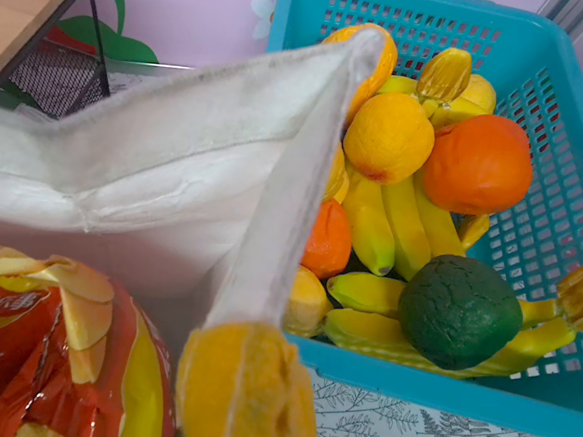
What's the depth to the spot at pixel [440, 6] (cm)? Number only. 41.9
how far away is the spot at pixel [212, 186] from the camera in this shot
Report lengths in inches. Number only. 5.2
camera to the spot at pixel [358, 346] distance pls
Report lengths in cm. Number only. 29.5
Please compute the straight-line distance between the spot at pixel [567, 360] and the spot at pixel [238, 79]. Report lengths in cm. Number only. 31.2
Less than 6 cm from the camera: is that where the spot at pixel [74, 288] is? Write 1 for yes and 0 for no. 0
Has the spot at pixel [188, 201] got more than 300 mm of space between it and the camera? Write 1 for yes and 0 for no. 0
